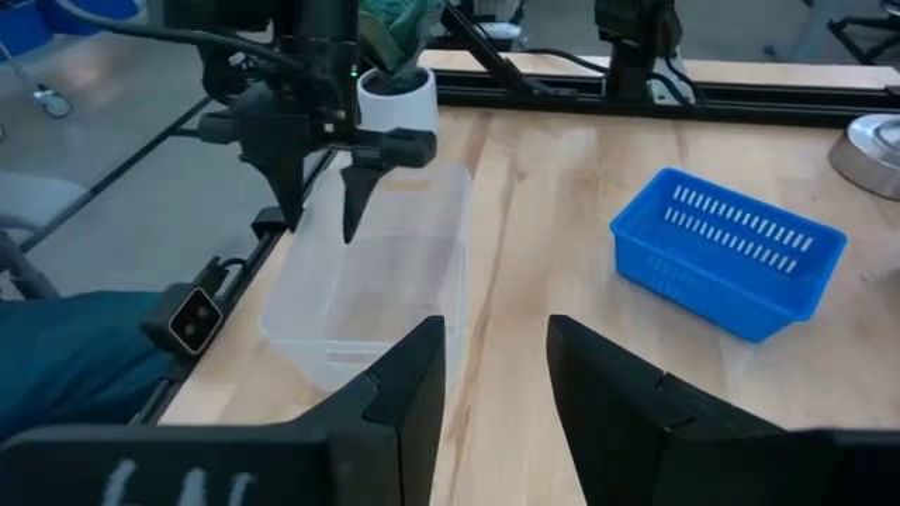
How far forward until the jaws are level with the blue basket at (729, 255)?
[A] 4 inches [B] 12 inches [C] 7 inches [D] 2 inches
B
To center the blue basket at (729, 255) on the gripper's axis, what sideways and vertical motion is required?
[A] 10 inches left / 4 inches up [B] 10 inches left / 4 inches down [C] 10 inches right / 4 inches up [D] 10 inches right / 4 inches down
D
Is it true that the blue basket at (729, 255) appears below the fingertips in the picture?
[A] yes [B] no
B
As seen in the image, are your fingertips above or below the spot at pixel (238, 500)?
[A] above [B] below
A
